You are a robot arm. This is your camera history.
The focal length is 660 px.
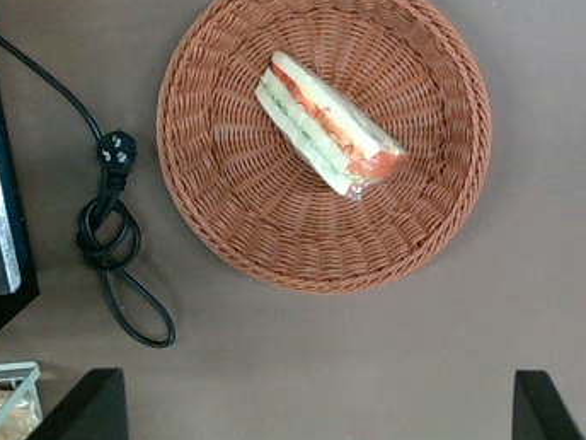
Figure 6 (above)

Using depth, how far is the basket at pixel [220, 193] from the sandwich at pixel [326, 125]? ~15.2 centimetres.
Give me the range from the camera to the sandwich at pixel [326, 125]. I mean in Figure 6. ~52.8 centimetres.
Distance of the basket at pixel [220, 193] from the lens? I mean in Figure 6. ~63.6 centimetres.
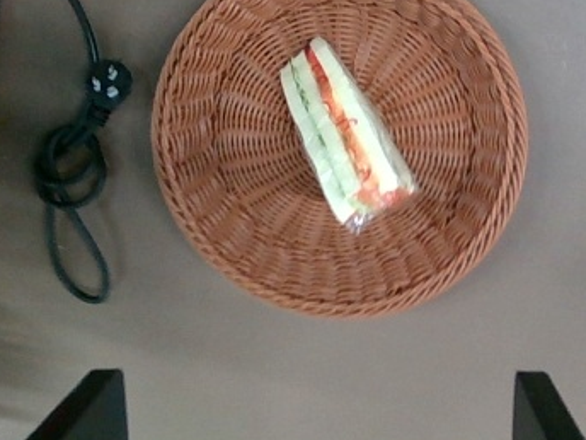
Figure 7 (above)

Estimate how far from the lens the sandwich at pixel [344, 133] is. ~46.5 centimetres.
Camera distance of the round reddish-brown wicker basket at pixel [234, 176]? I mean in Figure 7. ~57.7 centimetres.
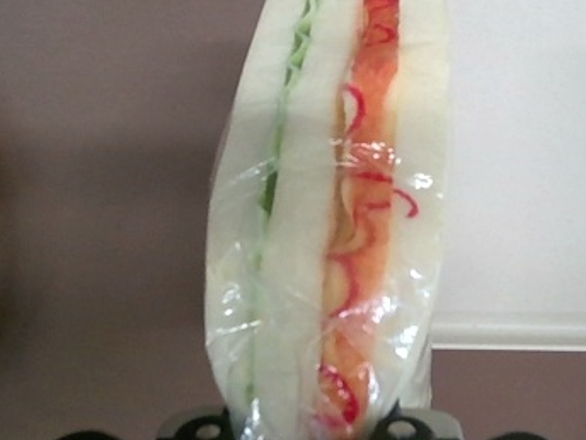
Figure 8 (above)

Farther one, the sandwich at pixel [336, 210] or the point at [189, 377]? The point at [189, 377].
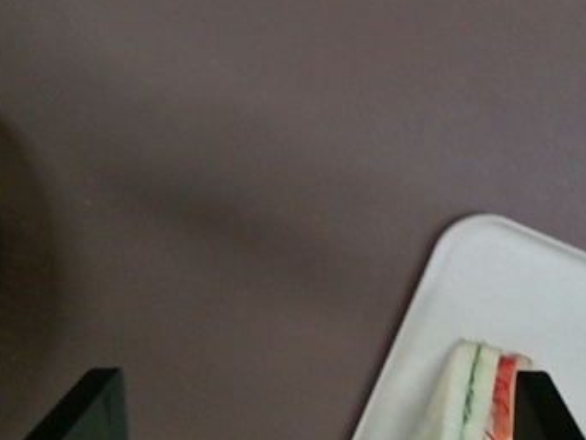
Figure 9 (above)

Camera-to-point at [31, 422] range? ~46.6 centimetres.
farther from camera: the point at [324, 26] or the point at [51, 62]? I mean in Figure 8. The point at [51, 62].
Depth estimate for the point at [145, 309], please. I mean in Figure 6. ~71.0 centimetres.
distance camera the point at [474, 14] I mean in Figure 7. ~45.6 centimetres.
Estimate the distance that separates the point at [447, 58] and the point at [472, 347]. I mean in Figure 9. ~18.2 centimetres.
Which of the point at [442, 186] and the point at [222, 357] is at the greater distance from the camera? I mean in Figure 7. The point at [222, 357].
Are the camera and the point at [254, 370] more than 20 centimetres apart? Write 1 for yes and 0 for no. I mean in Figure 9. 1
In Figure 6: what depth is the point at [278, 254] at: ~63.7 centimetres.
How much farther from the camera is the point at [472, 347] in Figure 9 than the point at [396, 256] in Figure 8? 28.1 centimetres.
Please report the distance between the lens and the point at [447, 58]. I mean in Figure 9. ~39.8 centimetres.
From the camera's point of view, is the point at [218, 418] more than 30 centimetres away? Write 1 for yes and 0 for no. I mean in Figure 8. 0
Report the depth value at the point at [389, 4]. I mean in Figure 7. ~49.8 centimetres.
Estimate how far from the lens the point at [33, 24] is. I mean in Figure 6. ~62.6 centimetres.
